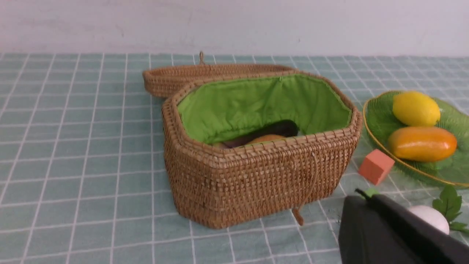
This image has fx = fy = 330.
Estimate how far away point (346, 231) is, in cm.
11.0
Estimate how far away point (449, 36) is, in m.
0.864
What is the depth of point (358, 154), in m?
0.573
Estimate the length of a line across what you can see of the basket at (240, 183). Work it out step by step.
Real span ≈ 20.9 cm
Opposite edges: (260, 73), (267, 215)
Span in pixels = √((267 − 260)² + (215 − 73)²) = 142 px
